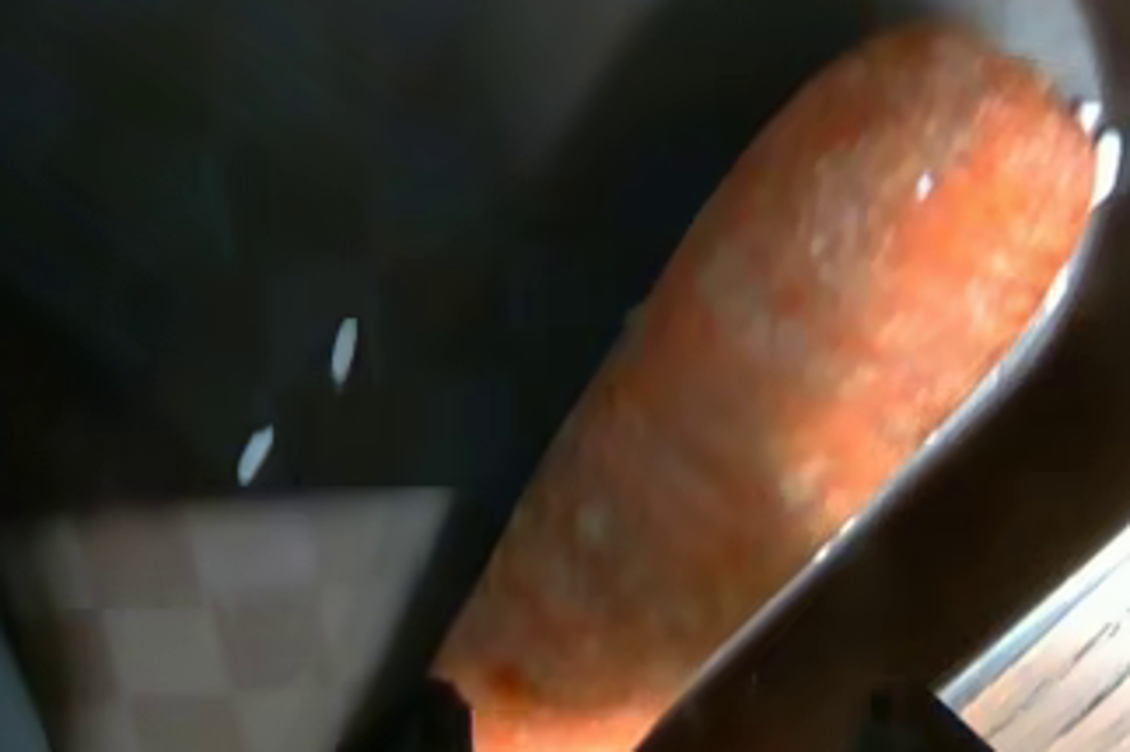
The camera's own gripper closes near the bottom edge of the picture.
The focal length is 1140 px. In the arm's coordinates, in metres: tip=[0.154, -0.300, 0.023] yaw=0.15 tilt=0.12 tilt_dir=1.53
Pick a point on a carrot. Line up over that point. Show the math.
Carrot: at (750, 438)
Going straight down, the gripper lands at: (640, 685)
Offset right in the picture ≈ 0.009 m
Offset up in the picture ≈ 0.025 m
Picture right, in the arm's axes = (cos(yaw), sin(yaw)) = (cos(0.15), sin(0.15)) = (0.989, 0.149)
Picture up, in the arm's axes = (-sin(yaw), cos(yaw)) = (-0.149, 0.989)
Move = offset right · picture right + offset up · picture up = 0.009 · (0.989, 0.149) + 0.025 · (-0.149, 0.989) = (0.005, 0.026) m
New position = tip + move = (0.154, -0.300) + (0.005, 0.026) = (0.159, -0.274) m
Distance to move = √(0.005² + 0.026²) = 0.026 m
Lined up before the move (within 0.02 m)? 0.026 ≥ 0.02, so no
